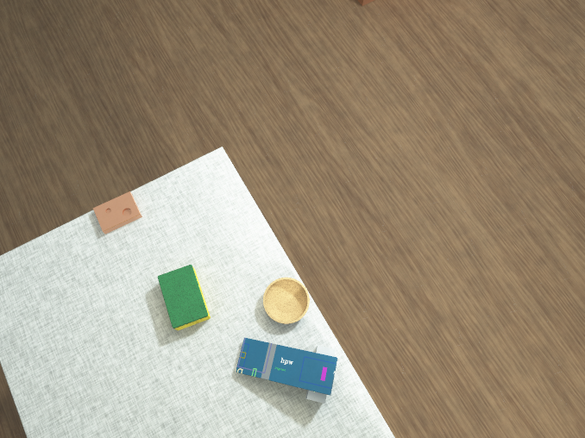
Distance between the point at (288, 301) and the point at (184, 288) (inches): 8 inches
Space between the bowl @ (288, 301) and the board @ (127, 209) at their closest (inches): 12 inches
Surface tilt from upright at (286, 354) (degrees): 74 deg
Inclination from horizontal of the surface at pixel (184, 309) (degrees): 0 deg
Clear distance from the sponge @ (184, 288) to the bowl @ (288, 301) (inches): 4 inches
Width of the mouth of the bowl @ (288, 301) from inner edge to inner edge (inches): 3 inches
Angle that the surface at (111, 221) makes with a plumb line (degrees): 89 deg
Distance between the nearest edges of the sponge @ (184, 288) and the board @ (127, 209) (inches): 6 inches
